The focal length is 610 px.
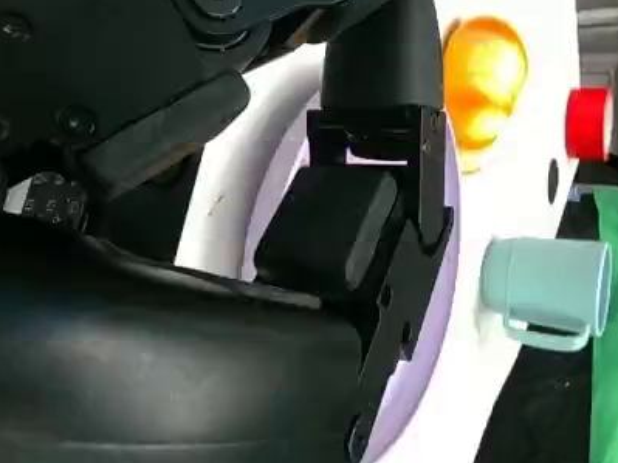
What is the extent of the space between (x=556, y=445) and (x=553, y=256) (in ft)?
1.533

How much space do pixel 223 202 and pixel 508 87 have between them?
0.759 ft

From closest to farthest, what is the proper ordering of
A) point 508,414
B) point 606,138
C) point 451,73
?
point 451,73 < point 606,138 < point 508,414

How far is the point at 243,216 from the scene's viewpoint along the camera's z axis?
0.230 m

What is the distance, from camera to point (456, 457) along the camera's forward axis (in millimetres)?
481

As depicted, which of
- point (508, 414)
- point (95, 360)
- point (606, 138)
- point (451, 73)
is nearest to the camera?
point (95, 360)

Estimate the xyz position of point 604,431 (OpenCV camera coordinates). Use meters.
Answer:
(0.409, 0.278, 0.817)

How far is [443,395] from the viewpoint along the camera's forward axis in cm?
44.5

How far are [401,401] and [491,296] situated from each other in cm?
20.6

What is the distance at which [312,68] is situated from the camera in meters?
0.264

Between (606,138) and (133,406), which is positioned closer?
(133,406)

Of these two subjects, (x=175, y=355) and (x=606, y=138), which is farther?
(x=606, y=138)

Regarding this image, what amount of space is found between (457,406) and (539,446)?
0.442 m

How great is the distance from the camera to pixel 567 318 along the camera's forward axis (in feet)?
1.510

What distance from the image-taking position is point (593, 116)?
0.688m

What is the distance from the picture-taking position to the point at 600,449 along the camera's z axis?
0.802 meters

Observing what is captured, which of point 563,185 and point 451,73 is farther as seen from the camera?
point 563,185

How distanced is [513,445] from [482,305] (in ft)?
1.423

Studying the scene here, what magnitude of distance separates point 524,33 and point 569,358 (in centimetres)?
55.0

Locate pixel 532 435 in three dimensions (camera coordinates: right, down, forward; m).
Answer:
(0.314, 0.289, 0.842)

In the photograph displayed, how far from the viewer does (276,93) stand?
0.244 meters

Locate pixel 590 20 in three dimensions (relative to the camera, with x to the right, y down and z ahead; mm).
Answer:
(782, -587, 1589)

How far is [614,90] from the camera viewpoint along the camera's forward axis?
162.1cm
